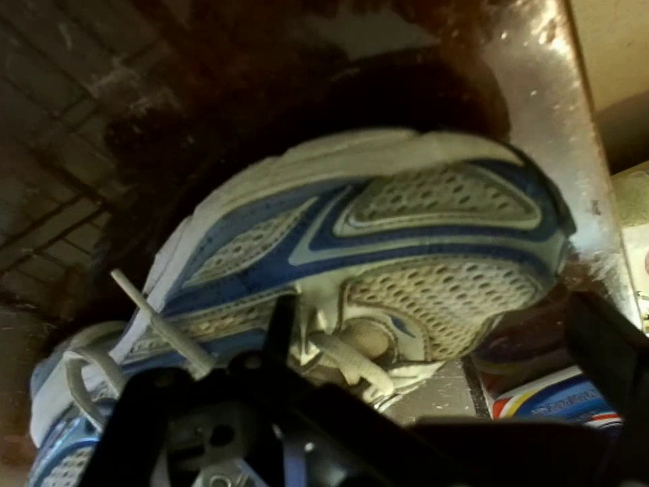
camera-to-spot at (x=17, y=223) distance (inches):
7.4
depth reading for the spot at (x=172, y=191) (inches):
7.2
true distance the spot at (x=523, y=221) to the spot at (x=7, y=210) (inches):
7.0
